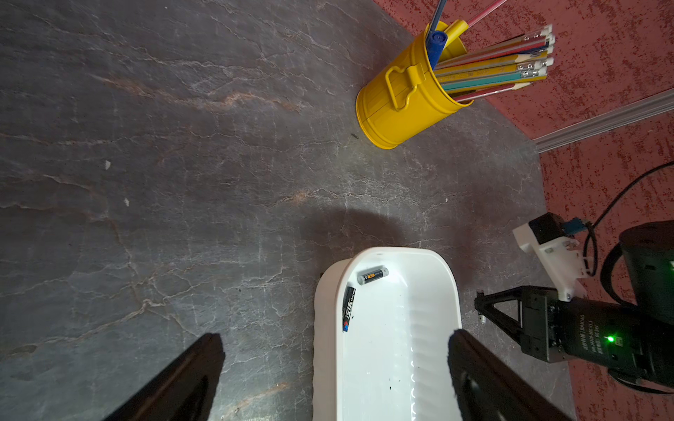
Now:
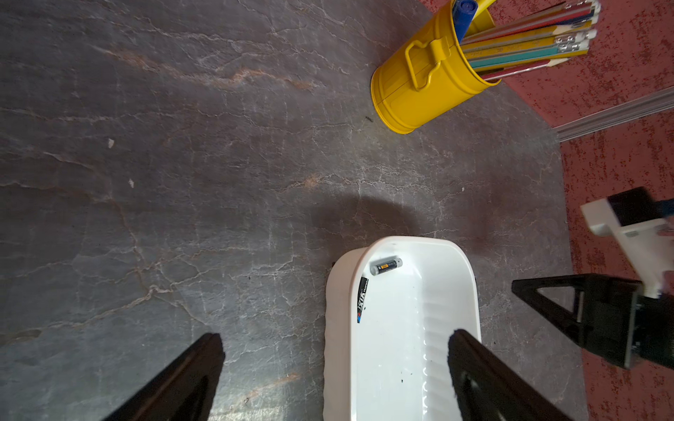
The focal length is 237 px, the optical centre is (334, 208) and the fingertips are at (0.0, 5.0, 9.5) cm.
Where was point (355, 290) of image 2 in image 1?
[340, 299]
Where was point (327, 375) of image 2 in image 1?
[316, 384]
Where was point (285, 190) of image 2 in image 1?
[274, 205]
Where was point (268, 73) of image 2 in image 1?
[258, 96]
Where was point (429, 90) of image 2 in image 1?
[408, 110]
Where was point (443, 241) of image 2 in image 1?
[426, 251]
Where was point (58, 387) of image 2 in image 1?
[52, 401]
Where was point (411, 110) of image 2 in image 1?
[393, 128]
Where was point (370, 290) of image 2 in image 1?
[357, 300]
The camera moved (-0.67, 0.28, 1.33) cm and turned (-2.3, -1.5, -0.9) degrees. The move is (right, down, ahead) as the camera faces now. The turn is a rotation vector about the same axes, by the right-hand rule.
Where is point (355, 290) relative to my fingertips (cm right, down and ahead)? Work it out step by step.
Same point in image 1: (340, 299)
Lens distortion: small
Without the rotation = (340, 299) rotated by (2.3, 1.5, 0.9) degrees = (345, 288)
Parallax in x = 345 - 355 = -10 px
Pixels from centre = 345 - 334 = 11 px
Depth = (focal length * move right - pixels from centre * move ahead) / parallax = (237 * (-0.67) - 11 * 1.33) / (-10) = (-158.79 - 14.63) / (-10) = -173.42 / (-10) = 17.3 cm
Right of the camera ~ 1.6 cm
Down from the camera ~ 5.6 cm
Offset = (right, down, depth) - fingertips = (1.6, 5.6, 17.3) - (0.0, 5.0, 9.5) = (1.6, 0.6, 7.8) cm
If I closed now, would that point be between the fingertips? no
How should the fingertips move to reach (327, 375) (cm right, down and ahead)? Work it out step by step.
Same point in image 1: (316, 384)
Lens distortion: small
Without the rotation = (316, 384) rotated by (2.3, 1.5, 0.9) degrees = (320, 369)
Parallax in x = 320 - 327 = -7 px, too small to triangulate
Depth ~ 20.6 cm
Right of the camera ~ -0.6 cm
Down from the camera ~ 13.6 cm
Offset = (right, down, depth) - fingertips = (-0.6, 13.6, 20.6) - (0.0, 5.0, 9.5) = (-0.6, 8.6, 11.1) cm
If I closed now, would that point be between the fingertips? no
